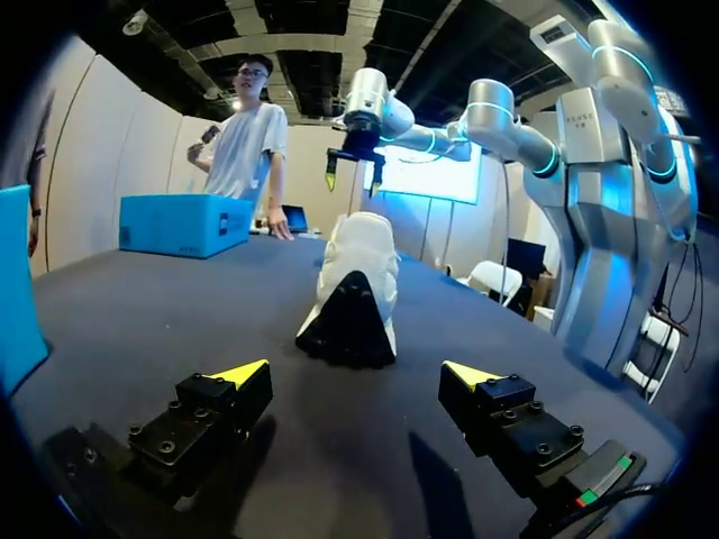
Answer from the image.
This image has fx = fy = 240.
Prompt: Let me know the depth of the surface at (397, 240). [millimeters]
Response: 2356 mm

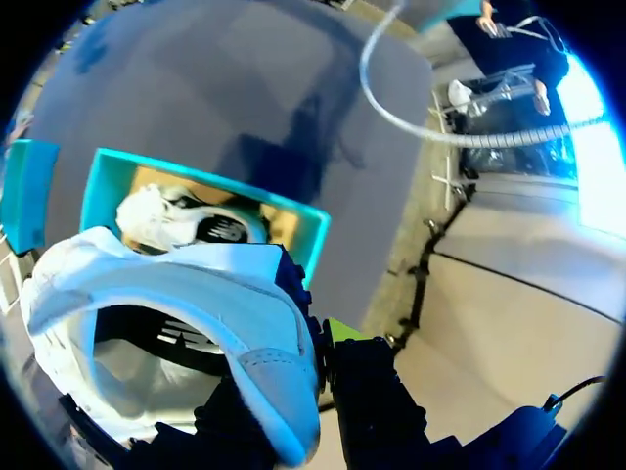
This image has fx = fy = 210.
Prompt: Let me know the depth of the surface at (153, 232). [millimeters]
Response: 248 mm

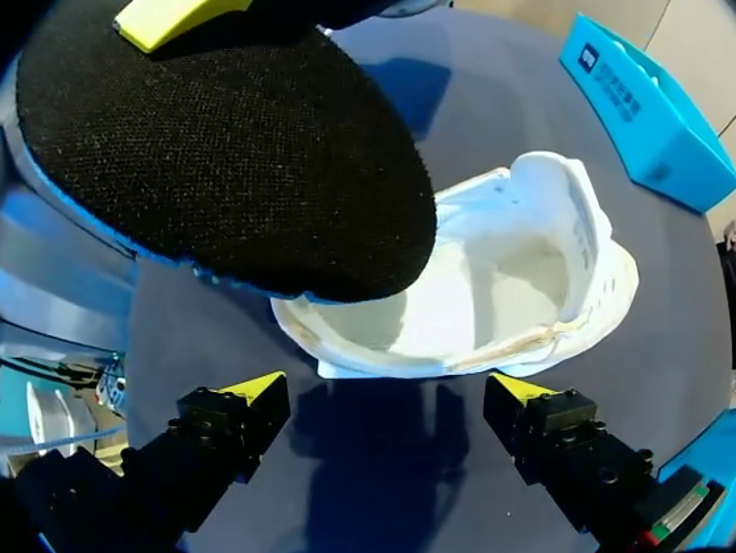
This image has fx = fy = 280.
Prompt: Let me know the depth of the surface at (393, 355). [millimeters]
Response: 124 mm

